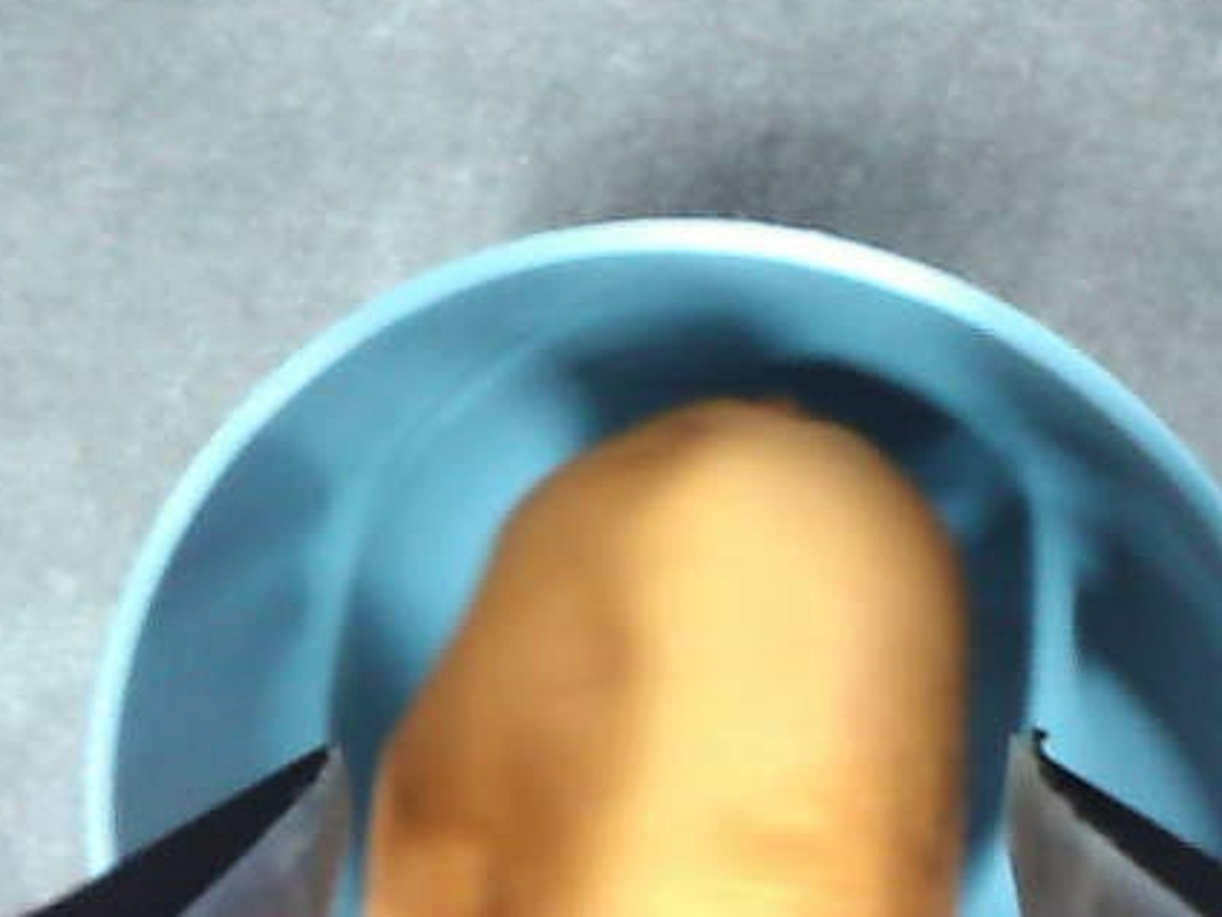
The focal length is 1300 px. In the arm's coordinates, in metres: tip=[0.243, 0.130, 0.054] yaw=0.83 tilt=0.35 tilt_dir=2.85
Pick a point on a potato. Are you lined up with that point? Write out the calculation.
Potato: pixel (690, 797)
Spot straight below the gripper: (693, 780)
Error right in the image ≈ 0.002 m
Error up in the image ≈ 0.002 m
Image right, in the arm's axes = (cos(yaw), sin(yaw)) = (cos(0.83), sin(0.83)) = (0.675, 0.738)
Image up, in the arm's axes = (-sin(yaw), cos(yaw)) = (-0.738, 0.675)
Move = error right · image right + error up · image up = 0.002 · (0.675, 0.738) + 0.002 · (-0.738, 0.675) = (0.000, 0.003) m
Goal = tip + move = (0.243, 0.130) + (0.000, 0.003) = (0.243, 0.133) m
Distance to move = √(0.000² + 0.003²) = 0.003 m
Lined up (within 0.02 m)? 0.003 < 0.02, so yes
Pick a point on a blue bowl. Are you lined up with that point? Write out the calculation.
Blue bowl: pixel (240, 534)
Spot straight below the gripper: (693, 780)
Error right in the image ≈ -0.048 m
Error up in the image ≈ 0.024 m
Image right, in the arm's axes = (cos(yaw), sin(yaw)) = (cos(0.83), sin(0.83)) = (0.675, 0.738)
Image up, in the arm's axes = (-sin(yaw), cos(yaw)) = (-0.738, 0.675)
Move = error right · image right + error up · image up = -0.048 · (0.675, 0.738) + 0.024 · (-0.738, 0.675) = (-0.050, -0.019) m
Goal = tip + move = (0.243, 0.130) + (-0.050, -0.019) = (0.193, 0.111) m
Distance to move = √((-0.050)² + (-0.019)²) = 0.053 m
Lined up (within 0.02 m)? 0.053 ≥ 0.02, so no
